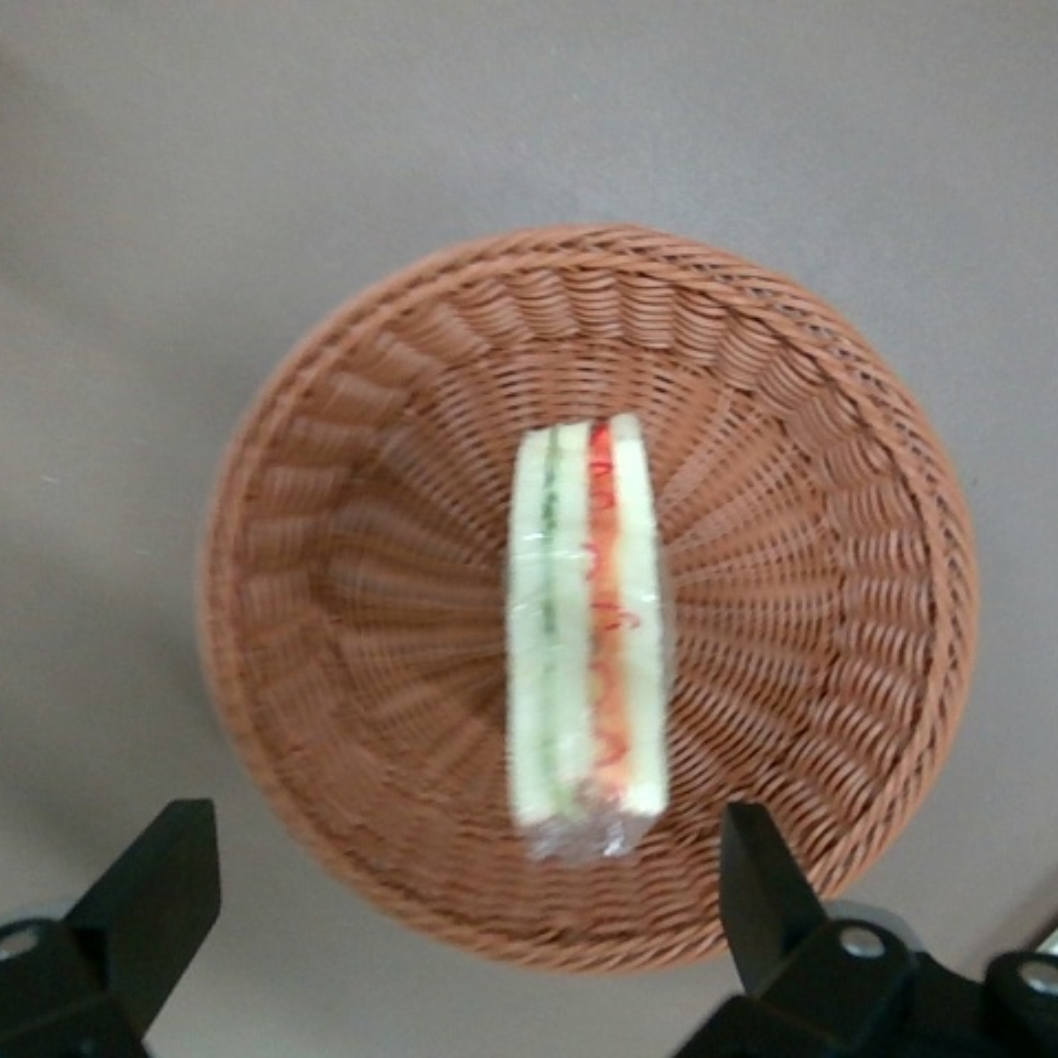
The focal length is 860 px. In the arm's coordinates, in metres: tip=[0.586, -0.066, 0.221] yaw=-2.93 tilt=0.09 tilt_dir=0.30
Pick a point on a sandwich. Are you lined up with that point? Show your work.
Sandwich: at (583, 629)
Where the gripper would land: (533, 638)
Offset right in the image ≈ 0.016 m
Offset up in the image ≈ 0.004 m
Image right, in the arm's axes = (cos(yaw), sin(yaw)) = (cos(-2.93), sin(-2.93)) = (-0.978, -0.210)
Image up, in the arm's axes = (-sin(yaw), cos(yaw)) = (0.210, -0.978)
Move = offset right × image right + offset up × image up = 0.016 × (-0.978, -0.210) + 0.004 × (0.210, -0.978) = (-0.015, -0.007) m
Target = tip + move = (0.586, -0.066) + (-0.015, -0.007) = (0.571, -0.073) m
Distance to move = √((-0.015)² + (-0.007)²) = 0.017 m
Lined up (within 0.02 m)? 0.017 < 0.02, so yes
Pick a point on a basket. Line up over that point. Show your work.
Basket: at (272, 574)
Where the gripper would land: (533, 638)
Offset right in the image ≈ -0.114 m
Offset up in the image ≈ 0.007 m
Image right, in the arm's axes = (cos(yaw), sin(yaw)) = (cos(-2.93), sin(-2.93)) = (-0.978, -0.210)
Image up, in the arm's axes = (-sin(yaw), cos(yaw)) = (0.210, -0.978)
Move = offset right × image right + offset up × image up = -0.114 × (-0.978, -0.210) + 0.007 × (0.210, -0.978) = (0.113, 0.017) m
Target = tip + move = (0.586, -0.066) + (0.113, 0.017) = (0.699, -0.049) m
Distance to move = √(0.113² + 0.017²) = 0.114 m
Lined up before moving (within 0.02 m)? 0.114 ≥ 0.02, so no
